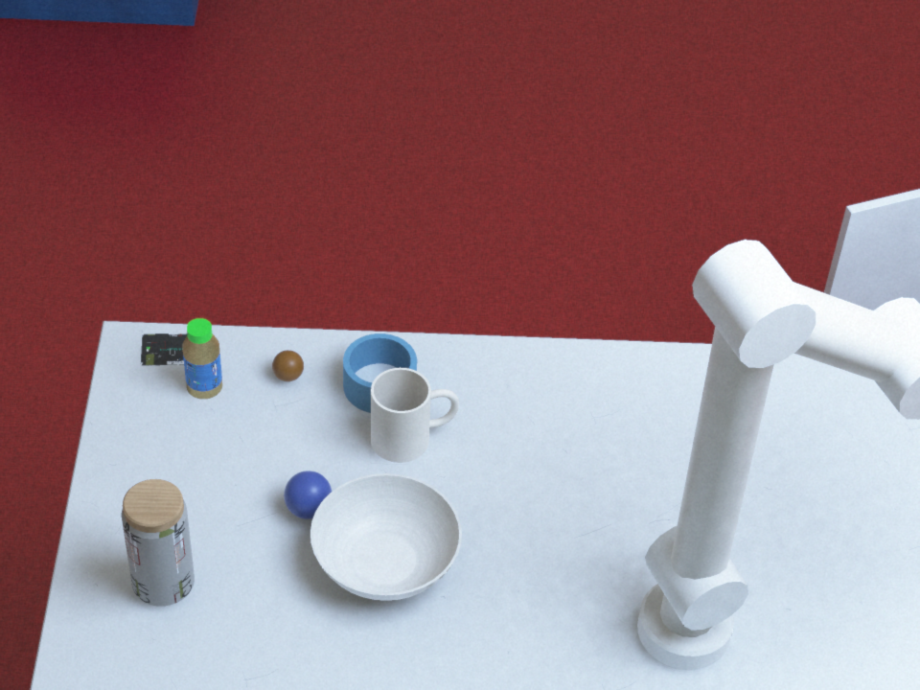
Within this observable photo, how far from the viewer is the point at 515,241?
358.7 centimetres

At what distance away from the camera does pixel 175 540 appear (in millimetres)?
2025

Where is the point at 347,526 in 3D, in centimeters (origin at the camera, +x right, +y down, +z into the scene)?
(-13.1, 21.2, 217.3)

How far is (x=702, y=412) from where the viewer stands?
1.815m

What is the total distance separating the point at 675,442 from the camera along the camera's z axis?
90.52 inches

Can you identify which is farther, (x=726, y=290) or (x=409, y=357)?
(x=409, y=357)

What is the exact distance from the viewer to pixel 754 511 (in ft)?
7.320

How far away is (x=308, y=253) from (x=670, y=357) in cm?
129.2

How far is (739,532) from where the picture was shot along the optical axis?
2.209 m

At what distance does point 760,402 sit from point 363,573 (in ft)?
1.891

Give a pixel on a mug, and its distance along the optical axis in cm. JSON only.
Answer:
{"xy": [404, 414], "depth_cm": 219.4}

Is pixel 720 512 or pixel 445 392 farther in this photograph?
pixel 445 392

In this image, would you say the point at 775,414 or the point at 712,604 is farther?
the point at 775,414

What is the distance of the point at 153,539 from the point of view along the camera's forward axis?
2007mm

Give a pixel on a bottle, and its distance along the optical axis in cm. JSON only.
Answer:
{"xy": [202, 360], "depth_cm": 226.4}

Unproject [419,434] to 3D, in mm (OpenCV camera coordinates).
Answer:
(-49, 107, 2234)

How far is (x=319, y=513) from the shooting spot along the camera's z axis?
2138 mm

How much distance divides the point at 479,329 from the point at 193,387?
1184mm

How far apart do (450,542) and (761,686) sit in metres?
0.383
